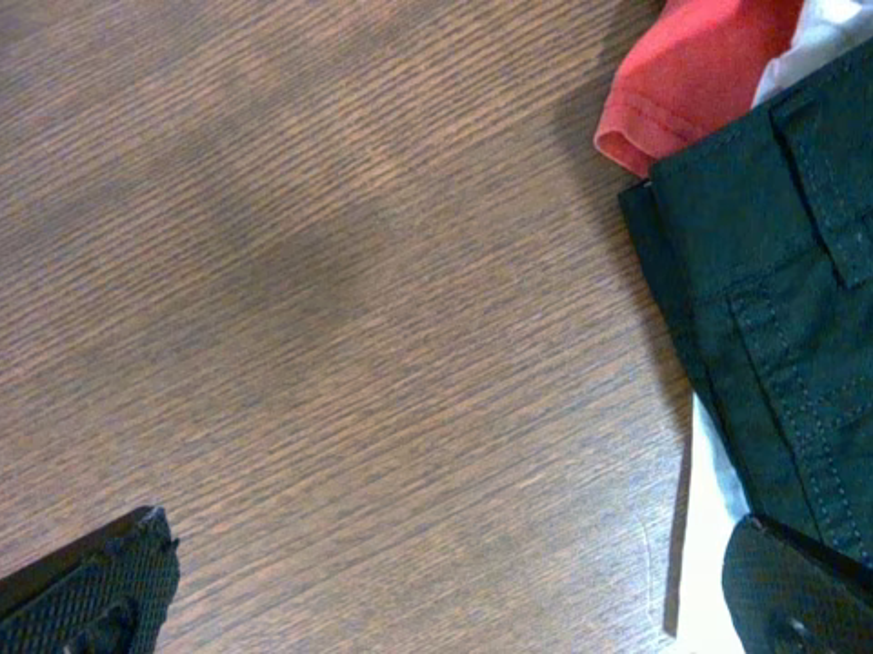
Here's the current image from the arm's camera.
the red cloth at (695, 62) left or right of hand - Right.
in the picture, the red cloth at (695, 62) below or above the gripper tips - Above.
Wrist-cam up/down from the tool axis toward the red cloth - Up.
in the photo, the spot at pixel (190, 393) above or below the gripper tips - Above.
